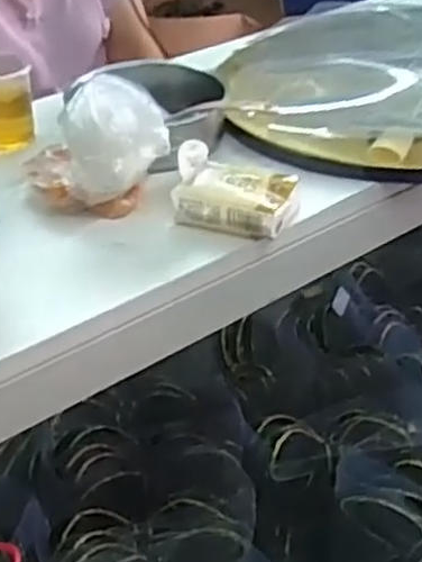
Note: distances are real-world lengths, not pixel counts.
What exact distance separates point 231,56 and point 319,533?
0.504 m

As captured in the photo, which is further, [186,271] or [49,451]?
[49,451]

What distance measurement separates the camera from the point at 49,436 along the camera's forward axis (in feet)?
2.786

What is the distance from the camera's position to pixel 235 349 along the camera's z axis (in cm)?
96.8

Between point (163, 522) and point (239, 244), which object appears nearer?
point (239, 244)

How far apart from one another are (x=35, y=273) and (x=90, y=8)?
0.900 m

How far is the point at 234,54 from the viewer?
789 mm

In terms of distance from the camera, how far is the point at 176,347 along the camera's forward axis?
537 millimetres

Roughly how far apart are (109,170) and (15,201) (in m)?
0.098

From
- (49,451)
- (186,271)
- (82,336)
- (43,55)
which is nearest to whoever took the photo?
(82,336)

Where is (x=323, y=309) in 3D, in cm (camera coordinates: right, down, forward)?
(13.9, 3.5, 96.9)

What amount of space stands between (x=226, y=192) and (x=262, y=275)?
0.079 meters

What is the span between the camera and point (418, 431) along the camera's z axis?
0.828 meters

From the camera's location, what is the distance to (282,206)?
1.759ft

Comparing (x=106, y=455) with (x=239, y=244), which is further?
(x=106, y=455)

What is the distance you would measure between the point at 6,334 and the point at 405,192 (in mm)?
328

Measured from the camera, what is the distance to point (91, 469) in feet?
2.563

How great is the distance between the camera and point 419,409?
0.841 meters

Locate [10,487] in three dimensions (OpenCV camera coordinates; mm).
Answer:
(-205, 211, 802)

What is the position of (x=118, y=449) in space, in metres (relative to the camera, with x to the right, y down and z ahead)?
(-0.098, 0.177, 0.825)

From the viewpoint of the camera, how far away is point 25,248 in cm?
55.7

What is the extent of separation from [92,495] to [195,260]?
1.156 ft

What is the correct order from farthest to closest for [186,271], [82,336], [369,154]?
[369,154], [186,271], [82,336]
